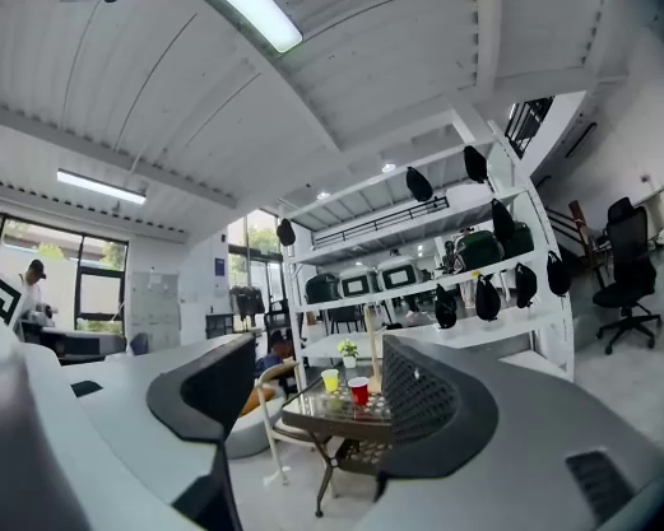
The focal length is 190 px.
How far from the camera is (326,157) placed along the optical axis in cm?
220.1

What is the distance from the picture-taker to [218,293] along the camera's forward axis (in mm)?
4146

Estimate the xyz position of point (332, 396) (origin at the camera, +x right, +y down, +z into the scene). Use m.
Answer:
(0.008, 0.545, 0.731)

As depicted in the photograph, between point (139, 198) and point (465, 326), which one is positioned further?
point (139, 198)

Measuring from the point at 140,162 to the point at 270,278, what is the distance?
4.758 meters

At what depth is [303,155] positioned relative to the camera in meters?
2.272

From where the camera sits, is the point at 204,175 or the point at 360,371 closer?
the point at 360,371

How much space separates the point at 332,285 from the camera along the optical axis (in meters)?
1.662

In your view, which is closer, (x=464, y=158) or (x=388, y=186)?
(x=464, y=158)

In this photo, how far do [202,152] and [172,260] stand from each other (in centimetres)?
266.8

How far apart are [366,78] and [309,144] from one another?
3.333 feet

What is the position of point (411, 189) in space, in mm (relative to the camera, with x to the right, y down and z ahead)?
(554, -516, 1228)

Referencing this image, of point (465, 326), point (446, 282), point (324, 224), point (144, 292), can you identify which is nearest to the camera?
point (446, 282)

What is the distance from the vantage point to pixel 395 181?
4.730ft

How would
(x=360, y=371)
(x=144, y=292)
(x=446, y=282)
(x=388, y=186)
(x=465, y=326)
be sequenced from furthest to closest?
(x=144, y=292)
(x=388, y=186)
(x=465, y=326)
(x=446, y=282)
(x=360, y=371)

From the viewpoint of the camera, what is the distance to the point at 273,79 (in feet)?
3.483

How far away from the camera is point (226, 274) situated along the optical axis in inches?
177.49

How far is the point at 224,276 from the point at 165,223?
193.5 centimetres

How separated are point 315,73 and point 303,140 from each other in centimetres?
83.8

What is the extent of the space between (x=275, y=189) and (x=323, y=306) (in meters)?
1.943

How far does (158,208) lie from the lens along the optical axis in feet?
8.328

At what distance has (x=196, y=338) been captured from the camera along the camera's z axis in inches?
128.44

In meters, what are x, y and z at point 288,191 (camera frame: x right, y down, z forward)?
(-0.609, -1.050, 2.556)
